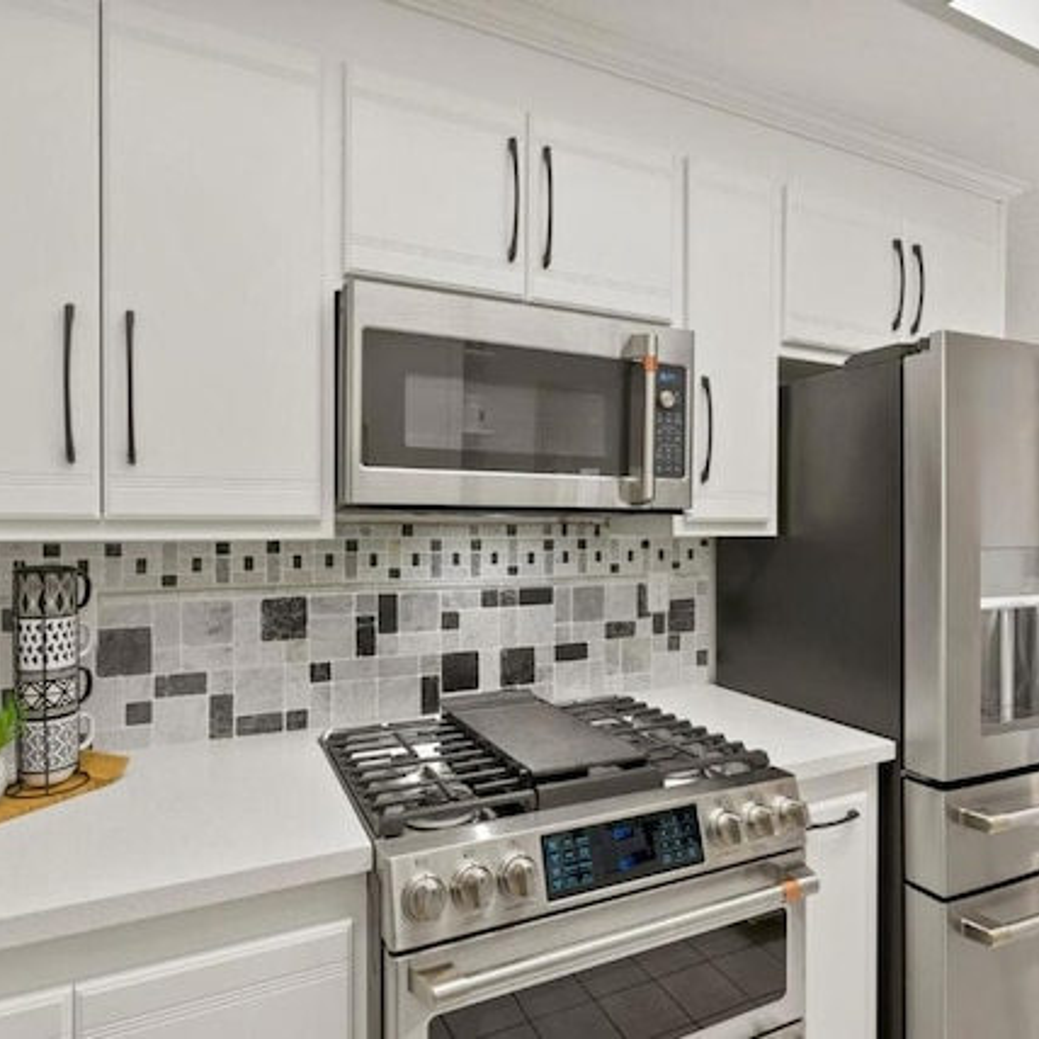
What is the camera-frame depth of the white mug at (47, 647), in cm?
134.4
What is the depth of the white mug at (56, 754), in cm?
132.8
